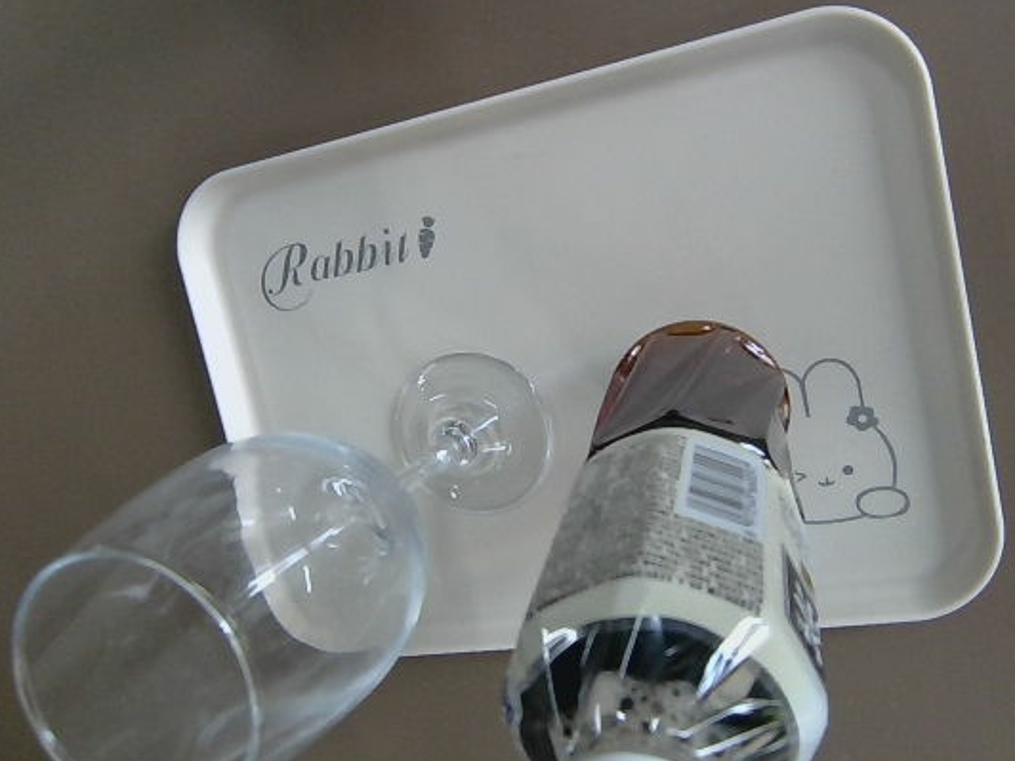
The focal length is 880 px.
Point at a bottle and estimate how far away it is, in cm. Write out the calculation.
Pixel: (682, 533)
Edges: (544, 560), (809, 560)
Apparent size = 809 - 544 = 265 px
Physical size ≈ 5.0 cm
Distance from the camera = focal length × physical size / apparent size = 880 × 5.0 / 265 = 16.6 cm
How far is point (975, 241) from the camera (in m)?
0.305
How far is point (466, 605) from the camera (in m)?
0.384
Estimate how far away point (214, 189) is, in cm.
37.7
